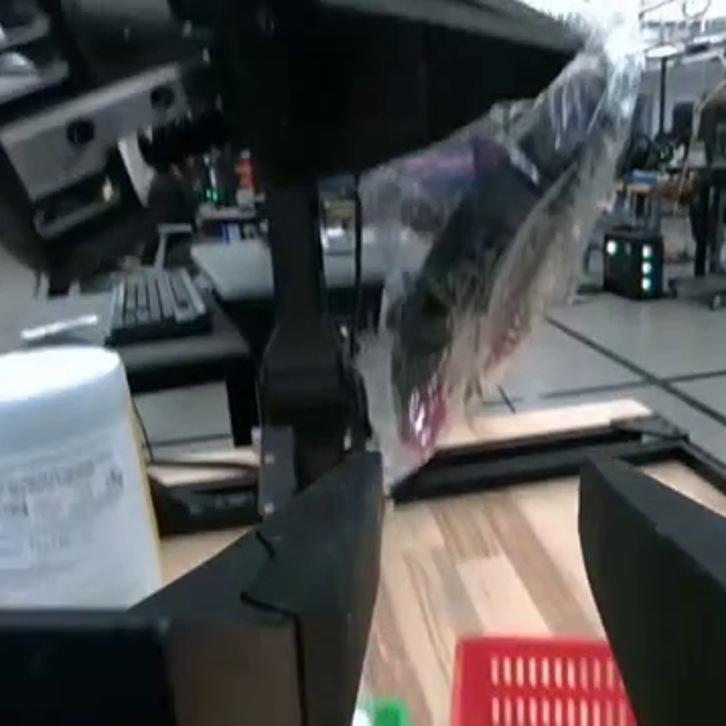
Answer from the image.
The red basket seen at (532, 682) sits 311 millimeters from the gripper's fingertips.
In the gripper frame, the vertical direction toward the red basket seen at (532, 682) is down.
